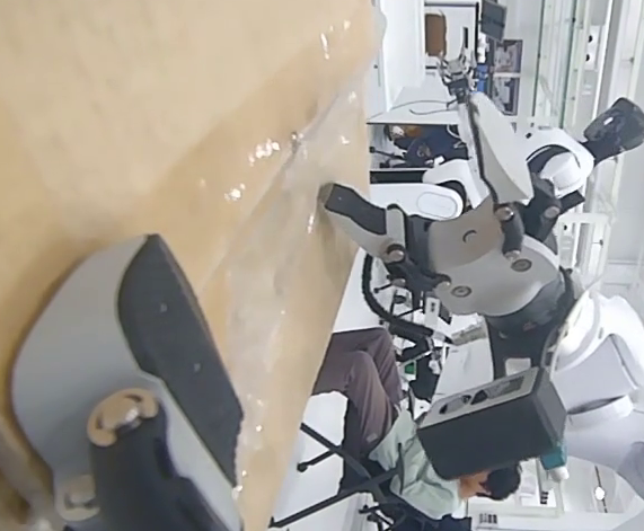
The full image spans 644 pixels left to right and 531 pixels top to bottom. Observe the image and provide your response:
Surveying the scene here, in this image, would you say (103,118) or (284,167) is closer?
(103,118)

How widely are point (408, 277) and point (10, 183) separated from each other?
0.243 meters

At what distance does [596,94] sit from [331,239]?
673.7cm

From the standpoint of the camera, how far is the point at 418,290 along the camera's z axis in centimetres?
31.7

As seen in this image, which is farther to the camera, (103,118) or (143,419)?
(103,118)

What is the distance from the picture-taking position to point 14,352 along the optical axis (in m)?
0.097

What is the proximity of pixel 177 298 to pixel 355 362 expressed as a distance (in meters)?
2.335

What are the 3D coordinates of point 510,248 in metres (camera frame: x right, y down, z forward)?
(0.098, -0.009, 0.272)

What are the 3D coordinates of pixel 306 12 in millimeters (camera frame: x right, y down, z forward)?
(-7, -103, 221)

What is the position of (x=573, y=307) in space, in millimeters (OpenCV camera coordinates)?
(157, 27, 317)

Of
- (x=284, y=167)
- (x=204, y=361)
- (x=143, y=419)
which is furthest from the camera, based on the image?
(x=284, y=167)

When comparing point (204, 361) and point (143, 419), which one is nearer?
point (143, 419)

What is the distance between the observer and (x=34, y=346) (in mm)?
96

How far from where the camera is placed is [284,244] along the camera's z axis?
22.3 cm

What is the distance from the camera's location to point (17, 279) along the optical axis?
0.318 ft

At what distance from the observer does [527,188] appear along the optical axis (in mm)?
254

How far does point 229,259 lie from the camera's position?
0.565ft

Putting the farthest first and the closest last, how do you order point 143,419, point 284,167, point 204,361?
1. point 284,167
2. point 204,361
3. point 143,419

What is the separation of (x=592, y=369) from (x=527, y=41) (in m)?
6.722

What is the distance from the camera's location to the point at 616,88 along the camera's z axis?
5724mm

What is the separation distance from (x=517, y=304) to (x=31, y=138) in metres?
0.269

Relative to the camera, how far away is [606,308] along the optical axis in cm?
34.6

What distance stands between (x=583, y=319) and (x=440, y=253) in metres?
0.112
